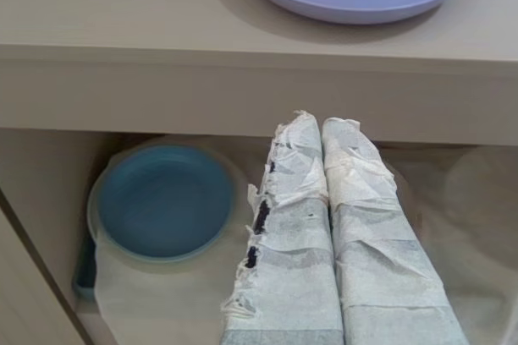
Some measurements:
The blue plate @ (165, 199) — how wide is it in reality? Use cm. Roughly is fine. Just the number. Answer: 20
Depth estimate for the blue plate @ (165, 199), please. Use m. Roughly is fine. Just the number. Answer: 0.83
